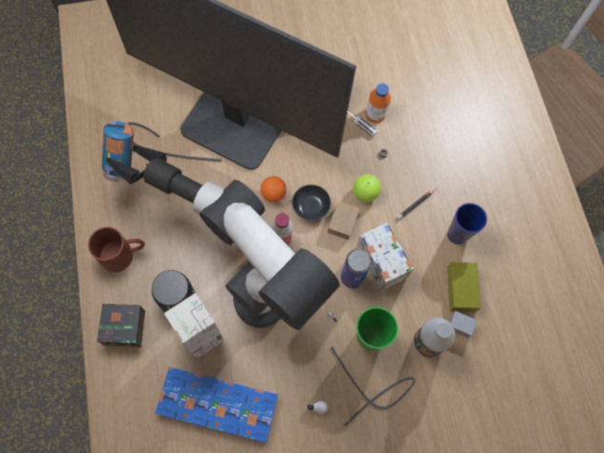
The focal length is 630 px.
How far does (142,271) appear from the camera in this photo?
1412mm

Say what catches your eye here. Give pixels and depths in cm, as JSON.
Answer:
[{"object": "monitor", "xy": [240, 76], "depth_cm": 129.9}, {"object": "block", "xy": [463, 287], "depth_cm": 138.3}, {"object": "box", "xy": [385, 257], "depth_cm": 136.0}]

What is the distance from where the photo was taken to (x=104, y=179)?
4.871 ft

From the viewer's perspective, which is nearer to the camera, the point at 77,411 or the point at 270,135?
the point at 270,135

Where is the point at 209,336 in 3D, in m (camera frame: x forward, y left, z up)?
(1.247, 0.182, -0.218)

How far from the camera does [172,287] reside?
1299mm

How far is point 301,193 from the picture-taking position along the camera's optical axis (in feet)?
4.836

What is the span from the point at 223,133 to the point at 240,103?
0.458 feet

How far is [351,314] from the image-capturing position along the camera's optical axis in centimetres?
139.3

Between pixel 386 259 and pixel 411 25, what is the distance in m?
0.677

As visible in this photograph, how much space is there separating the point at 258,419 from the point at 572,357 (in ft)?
2.260

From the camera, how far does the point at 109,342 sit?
1303mm

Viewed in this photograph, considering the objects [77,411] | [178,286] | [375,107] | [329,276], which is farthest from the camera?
[77,411]

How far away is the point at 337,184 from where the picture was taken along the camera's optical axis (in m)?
1.498

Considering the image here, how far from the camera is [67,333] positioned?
2.253 m

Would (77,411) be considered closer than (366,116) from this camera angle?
No

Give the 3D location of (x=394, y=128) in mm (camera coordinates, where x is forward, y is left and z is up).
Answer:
(1553, -226, 240)

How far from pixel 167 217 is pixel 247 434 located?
518 millimetres
